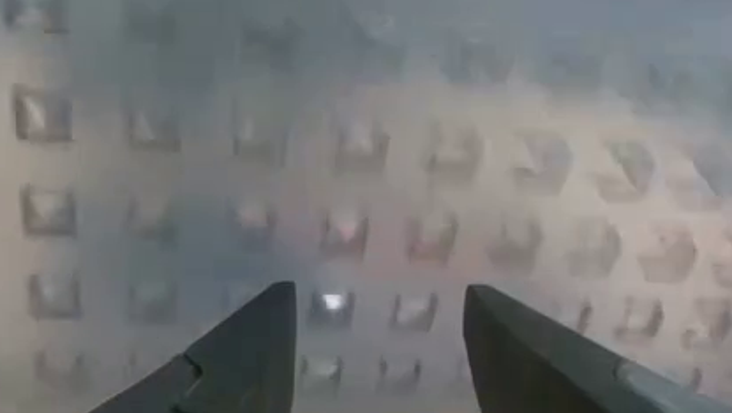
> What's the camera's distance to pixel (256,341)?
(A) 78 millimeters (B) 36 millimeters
(A) 78 millimeters
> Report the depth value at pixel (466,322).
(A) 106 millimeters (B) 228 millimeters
(A) 106 millimeters
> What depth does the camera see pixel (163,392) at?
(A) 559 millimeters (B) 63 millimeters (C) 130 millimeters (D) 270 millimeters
(B) 63 millimeters
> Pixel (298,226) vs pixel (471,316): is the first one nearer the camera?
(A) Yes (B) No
(B) No
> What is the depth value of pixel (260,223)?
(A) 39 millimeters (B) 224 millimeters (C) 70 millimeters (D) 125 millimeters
(D) 125 millimeters
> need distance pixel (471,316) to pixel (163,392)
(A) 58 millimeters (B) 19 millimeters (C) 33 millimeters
(A) 58 millimeters
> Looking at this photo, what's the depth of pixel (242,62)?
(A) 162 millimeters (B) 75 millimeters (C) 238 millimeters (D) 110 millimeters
(D) 110 millimeters
